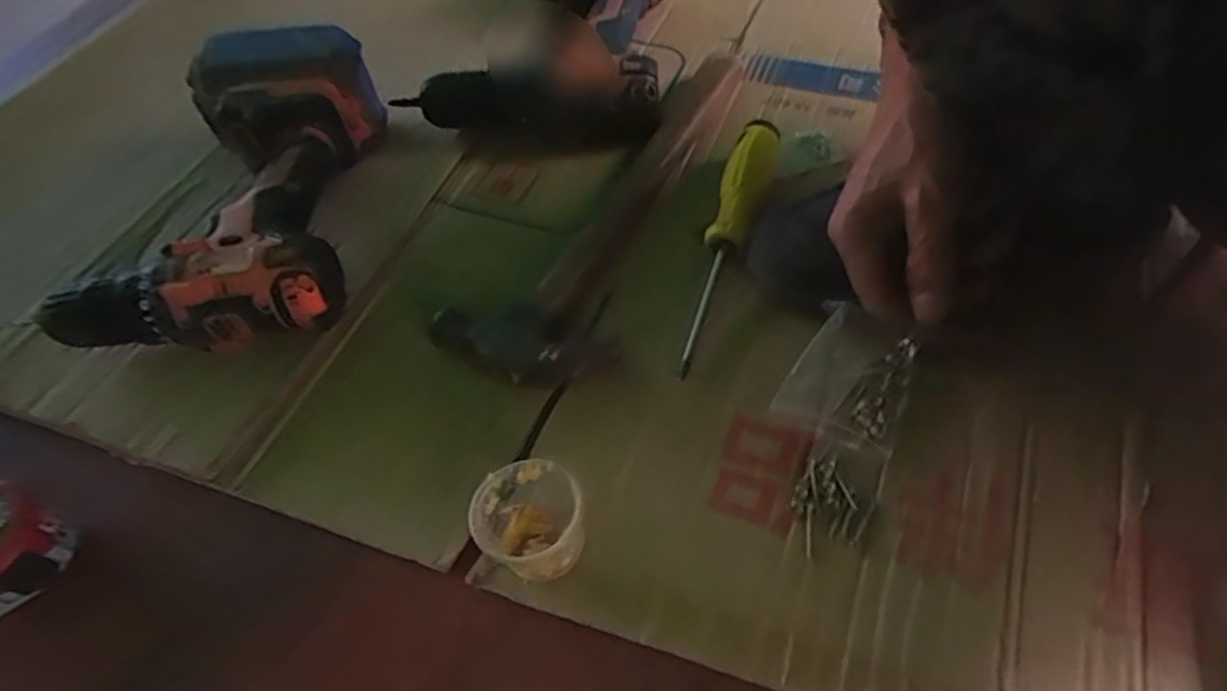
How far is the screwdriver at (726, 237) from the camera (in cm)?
47.8
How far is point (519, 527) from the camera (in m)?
0.34
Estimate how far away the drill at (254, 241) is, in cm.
48.6
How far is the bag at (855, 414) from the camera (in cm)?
40.6
